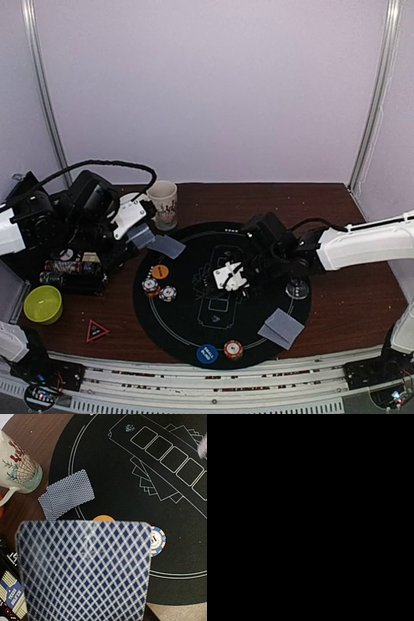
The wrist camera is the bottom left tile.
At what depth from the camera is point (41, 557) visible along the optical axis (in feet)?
0.212

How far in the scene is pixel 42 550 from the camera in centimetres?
6.5

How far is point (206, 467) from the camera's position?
26.9 centimetres

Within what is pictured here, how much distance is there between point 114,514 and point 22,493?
0.213m

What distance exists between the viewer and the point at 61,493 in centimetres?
32.4

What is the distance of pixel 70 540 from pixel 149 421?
33.1 cm

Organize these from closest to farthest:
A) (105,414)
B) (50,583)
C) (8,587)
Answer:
(50,583) < (8,587) < (105,414)

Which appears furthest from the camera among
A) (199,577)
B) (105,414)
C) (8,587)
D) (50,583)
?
(105,414)

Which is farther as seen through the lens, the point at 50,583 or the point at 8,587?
the point at 8,587

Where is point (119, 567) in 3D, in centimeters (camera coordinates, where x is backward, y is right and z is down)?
(-6.9, 0.6, 2.0)

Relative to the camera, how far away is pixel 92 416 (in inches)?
13.69

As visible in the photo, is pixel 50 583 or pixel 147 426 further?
pixel 147 426

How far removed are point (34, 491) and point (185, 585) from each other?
0.333 meters

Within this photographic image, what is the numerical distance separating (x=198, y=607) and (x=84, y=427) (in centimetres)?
40.3

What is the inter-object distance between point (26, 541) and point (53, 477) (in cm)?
30.1

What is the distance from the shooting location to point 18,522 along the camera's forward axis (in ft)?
1.141

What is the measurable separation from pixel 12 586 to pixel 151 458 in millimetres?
351

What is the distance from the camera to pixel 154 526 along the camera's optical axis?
275 millimetres

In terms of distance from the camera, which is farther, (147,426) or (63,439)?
(63,439)

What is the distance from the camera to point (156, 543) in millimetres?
257

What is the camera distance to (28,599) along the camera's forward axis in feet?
0.209

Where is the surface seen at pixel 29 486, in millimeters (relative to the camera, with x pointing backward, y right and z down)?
(-329, -147, -61)

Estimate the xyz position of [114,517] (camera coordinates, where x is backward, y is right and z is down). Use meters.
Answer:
(-0.295, 0.018, -0.001)
